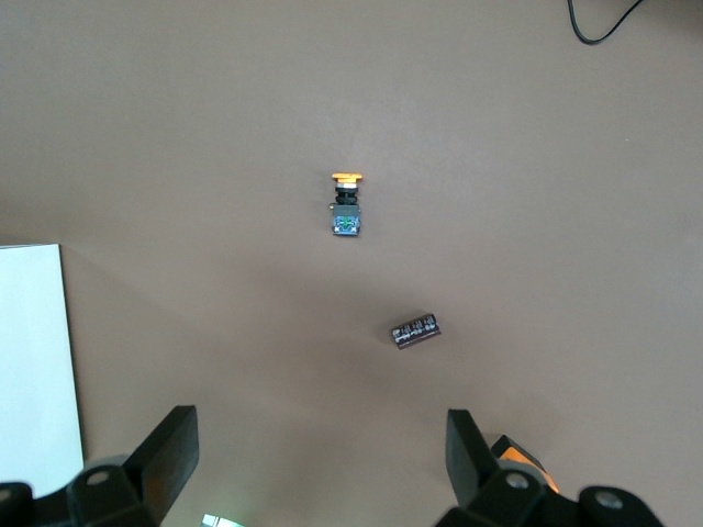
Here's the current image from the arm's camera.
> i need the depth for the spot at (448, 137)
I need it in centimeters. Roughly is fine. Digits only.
55
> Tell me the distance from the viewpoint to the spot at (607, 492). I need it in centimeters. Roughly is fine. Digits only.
10
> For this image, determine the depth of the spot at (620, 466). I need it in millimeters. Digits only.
600
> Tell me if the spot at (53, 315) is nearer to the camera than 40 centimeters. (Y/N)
N
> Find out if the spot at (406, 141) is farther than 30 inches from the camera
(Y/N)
N
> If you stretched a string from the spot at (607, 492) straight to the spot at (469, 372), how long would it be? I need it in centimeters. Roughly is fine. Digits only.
52
